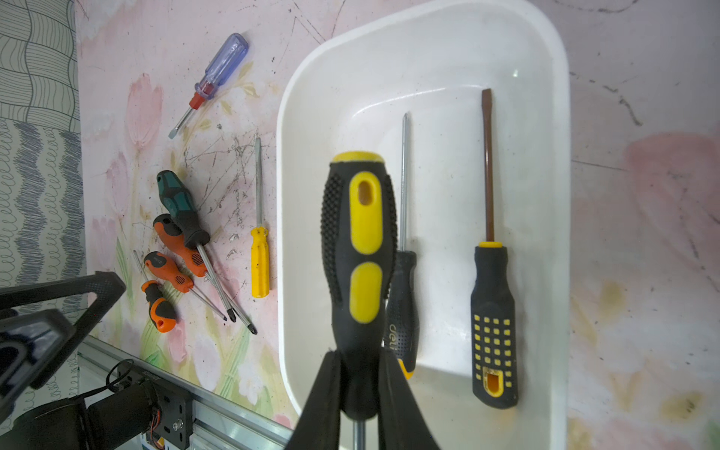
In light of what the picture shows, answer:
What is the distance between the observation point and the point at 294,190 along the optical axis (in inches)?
7.46

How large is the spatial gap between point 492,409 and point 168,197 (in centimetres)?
38.2

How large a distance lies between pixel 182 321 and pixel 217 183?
197 millimetres

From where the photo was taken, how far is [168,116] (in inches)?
14.39

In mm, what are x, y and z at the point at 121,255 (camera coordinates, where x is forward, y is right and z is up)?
(441, -412, -59)

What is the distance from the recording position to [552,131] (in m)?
0.11

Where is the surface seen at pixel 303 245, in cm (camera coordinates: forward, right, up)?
(19.7, -4.1, -1.9)

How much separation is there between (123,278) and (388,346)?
49.9cm

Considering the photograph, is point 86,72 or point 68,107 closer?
point 86,72

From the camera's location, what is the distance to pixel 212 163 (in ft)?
1.05

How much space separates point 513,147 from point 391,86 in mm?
98

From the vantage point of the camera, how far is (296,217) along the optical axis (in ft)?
0.63

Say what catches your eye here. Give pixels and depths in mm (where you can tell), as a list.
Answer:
- black-and-yellow screwdriver (360, 234): 75 mm
- white storage box (448, 50): 158 mm
- yellow-dotted screwdriver (493, 327): 155 mm
- green-handled screwdriver (178, 203): 315 mm
- clear blue-handled screwdriver (224, 63)

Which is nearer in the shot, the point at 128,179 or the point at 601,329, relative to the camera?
the point at 601,329

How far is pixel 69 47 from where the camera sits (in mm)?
532

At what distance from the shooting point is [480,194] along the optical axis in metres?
0.18

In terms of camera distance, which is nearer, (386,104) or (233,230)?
(386,104)

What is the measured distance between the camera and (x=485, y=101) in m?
0.17
